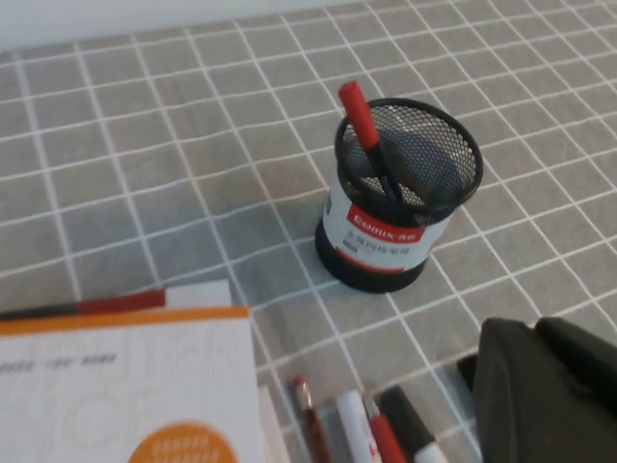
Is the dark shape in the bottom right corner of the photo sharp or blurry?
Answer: The dark shape in the bottom right corner looks blurry.
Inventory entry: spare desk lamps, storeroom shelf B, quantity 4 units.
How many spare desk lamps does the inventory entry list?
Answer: The entry lists 4 units.
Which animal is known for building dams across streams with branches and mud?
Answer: Beavers are known for building dams with branches and mud.
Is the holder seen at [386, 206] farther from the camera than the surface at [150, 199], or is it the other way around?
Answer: surface at [150, 199]
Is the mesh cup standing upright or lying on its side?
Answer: The mesh cup is standing upright.
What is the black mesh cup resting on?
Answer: It is resting on a grey surface with a grid of white lines.
